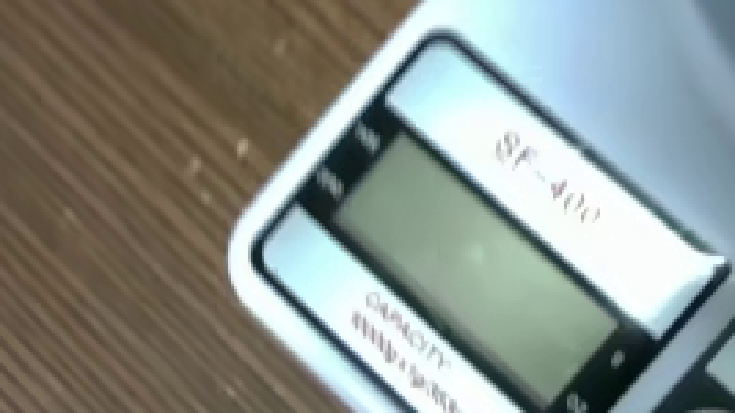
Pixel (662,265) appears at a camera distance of 14.4cm.
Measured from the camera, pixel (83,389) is 18.9cm away.
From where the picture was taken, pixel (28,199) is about 20.1cm away.
